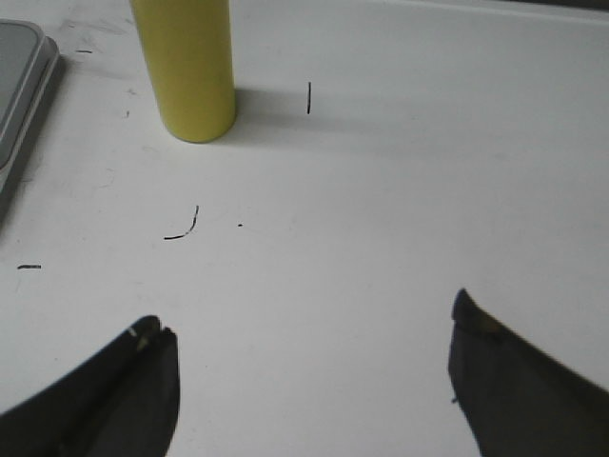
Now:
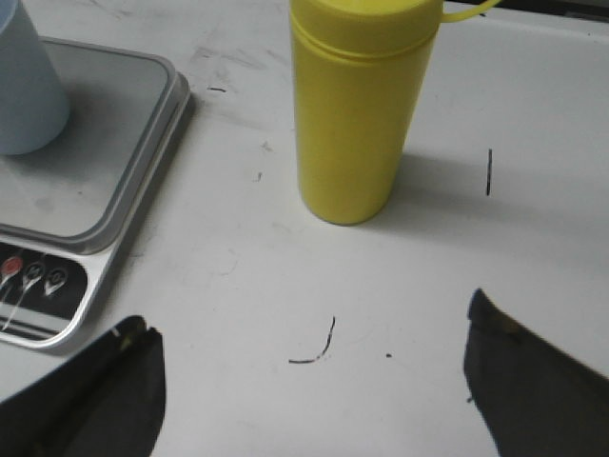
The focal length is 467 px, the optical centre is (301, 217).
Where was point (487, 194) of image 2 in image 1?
[308, 113]
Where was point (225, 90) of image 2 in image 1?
[91, 52]
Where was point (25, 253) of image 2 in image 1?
out of view
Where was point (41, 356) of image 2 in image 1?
out of view
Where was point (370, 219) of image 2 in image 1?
[221, 136]
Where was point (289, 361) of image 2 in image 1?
[164, 238]
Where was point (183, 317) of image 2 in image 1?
[73, 220]
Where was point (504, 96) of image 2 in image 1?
[317, 44]
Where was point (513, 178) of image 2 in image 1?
[325, 100]
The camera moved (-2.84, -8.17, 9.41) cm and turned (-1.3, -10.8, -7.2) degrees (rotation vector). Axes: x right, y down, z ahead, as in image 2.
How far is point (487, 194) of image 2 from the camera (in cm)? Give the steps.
Same point in image 1: (308, 113)
Lens distortion: small
Corrected for the turn = (308, 113) rotated by (1.3, 10.8, 7.2) degrees = (412, 107)
Parallax in y = 107 - 194 = -87 px
Pixels from centre = 107 - 217 = -110 px
Depth = (focal length × move down - pixels from centre × move ahead) / parallax = (467 × (-8.17) - (-110) × 9.41) / (-87) = (-3815.39 - (-1035.1)) / (-87) = -2780.29 / (-87) = 32.0 cm
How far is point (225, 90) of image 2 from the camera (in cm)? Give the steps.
Same point in image 1: (91, 52)
Lens distortion: small
Corrected for the turn = (91, 52) rotated by (1.3, 10.8, 7.2) degrees = (209, 32)
Parallax in y = 32 - 90 = -58 px
Pixels from centre = 32 - 217 = -185 px
Depth = (focal length × move down - pixels from centre × move ahead) / parallax = (467 × (-8.17) - (-185) × 9.41) / (-58) = (-3815.39 - (-1740.85)) / (-58) = -2074.54 / (-58) = 35.8 cm
